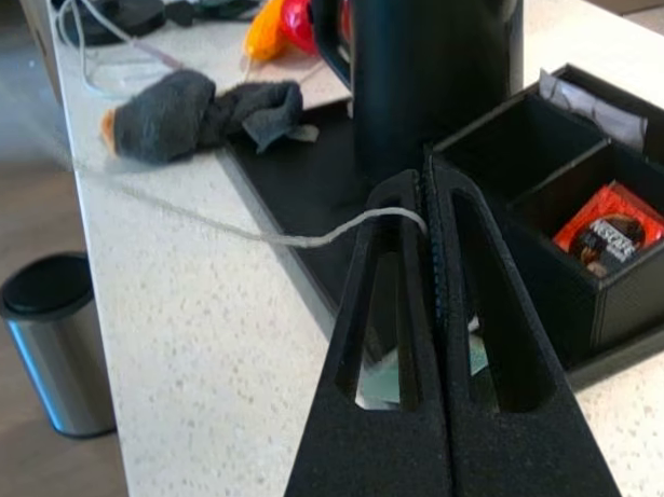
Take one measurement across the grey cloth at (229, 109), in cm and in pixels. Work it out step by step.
Physical span ≈ 16.3 cm
Edge pixels: (114, 122), (303, 102)
Apparent span = √((303 − 114)² + (122 − 102)²) = 190 px
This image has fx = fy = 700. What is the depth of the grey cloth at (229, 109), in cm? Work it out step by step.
Distance = focal length × physical span ÷ apparent span = 700 × 16.3 ÷ 190 = 60.1 cm
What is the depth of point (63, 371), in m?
1.317
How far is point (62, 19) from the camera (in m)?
0.787
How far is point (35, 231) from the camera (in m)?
2.009
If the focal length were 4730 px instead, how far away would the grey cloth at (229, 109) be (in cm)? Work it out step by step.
Distance = focal length × physical span ÷ apparent span = 4730 × 16.3 ÷ 190 = 405.8 cm
